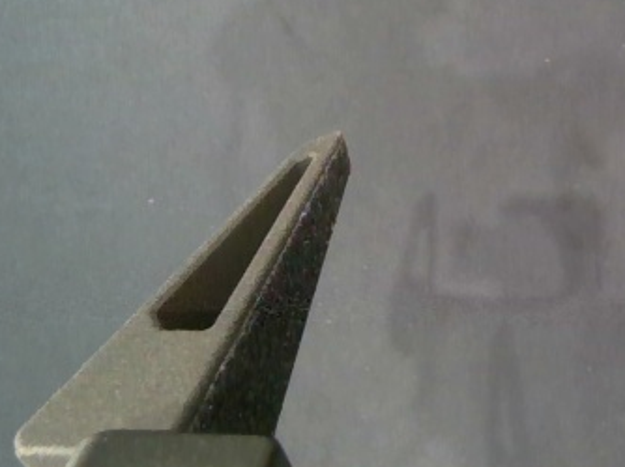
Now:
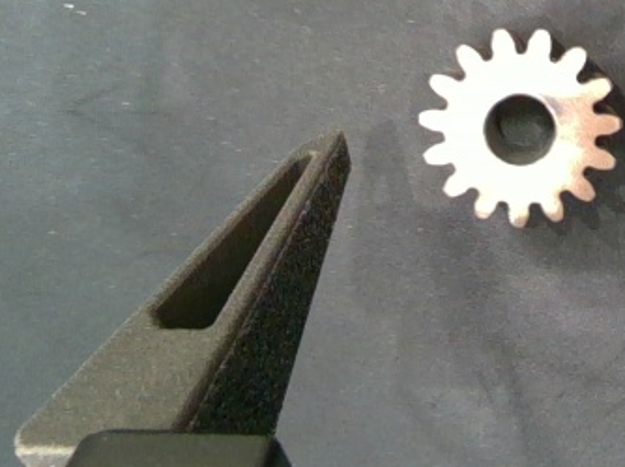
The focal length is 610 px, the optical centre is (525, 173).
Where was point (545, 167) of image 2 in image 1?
out of view
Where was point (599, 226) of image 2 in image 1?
out of view
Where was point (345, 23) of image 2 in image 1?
out of view
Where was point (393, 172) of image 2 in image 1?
out of view
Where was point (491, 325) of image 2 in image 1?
out of view
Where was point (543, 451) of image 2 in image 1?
out of view
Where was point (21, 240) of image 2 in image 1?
out of view
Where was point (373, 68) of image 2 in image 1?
out of view
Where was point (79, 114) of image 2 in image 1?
out of view
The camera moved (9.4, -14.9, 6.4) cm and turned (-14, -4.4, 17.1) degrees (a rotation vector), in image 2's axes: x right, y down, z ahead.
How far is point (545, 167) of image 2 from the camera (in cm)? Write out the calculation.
Match in image 1: out of view, so can't triangulate
Depth by eye ≈ 12.8 cm
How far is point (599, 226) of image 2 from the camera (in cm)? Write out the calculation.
Match in image 1: out of view, so can't triangulate
Depth by eye ≈ 15.7 cm
